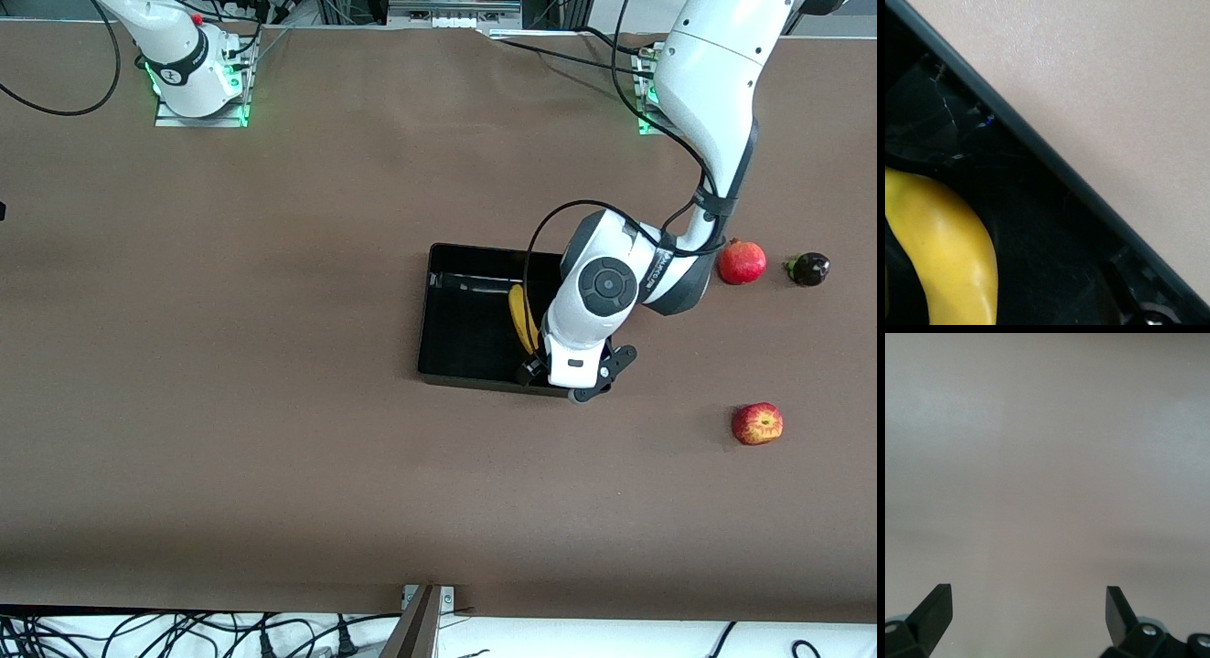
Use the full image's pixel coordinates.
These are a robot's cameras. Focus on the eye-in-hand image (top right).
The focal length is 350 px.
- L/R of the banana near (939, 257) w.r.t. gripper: Left
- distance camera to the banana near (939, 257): 7 in
